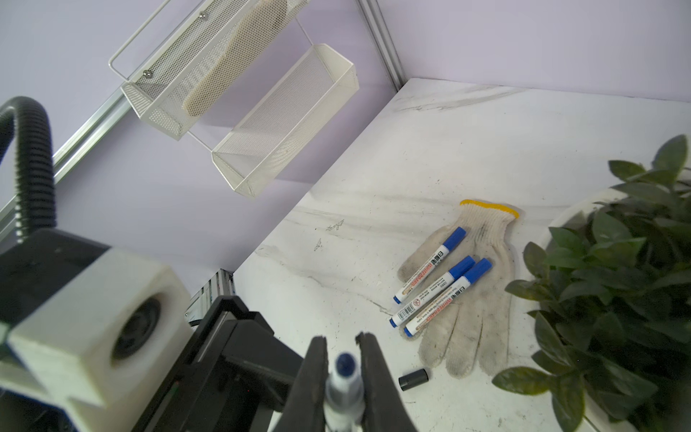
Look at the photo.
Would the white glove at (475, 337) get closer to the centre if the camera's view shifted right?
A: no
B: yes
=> B
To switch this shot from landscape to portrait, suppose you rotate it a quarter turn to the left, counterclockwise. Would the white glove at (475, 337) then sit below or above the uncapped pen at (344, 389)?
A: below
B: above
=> B
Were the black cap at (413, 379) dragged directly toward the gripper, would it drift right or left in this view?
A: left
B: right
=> A
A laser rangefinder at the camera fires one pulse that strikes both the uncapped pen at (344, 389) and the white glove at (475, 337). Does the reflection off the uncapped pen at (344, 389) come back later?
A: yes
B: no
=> B
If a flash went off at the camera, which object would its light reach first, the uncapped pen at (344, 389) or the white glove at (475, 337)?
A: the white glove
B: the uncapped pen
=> B
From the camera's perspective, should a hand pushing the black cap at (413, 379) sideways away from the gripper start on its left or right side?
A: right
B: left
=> B
